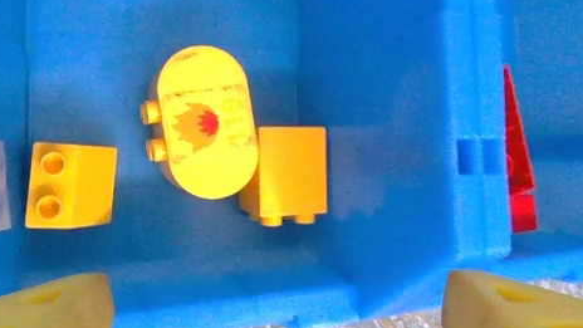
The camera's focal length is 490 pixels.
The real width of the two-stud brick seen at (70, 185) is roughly 3 centimetres.
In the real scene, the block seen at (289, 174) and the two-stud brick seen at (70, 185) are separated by 9 centimetres, point to point.
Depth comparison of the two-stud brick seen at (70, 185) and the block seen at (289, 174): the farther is the block.
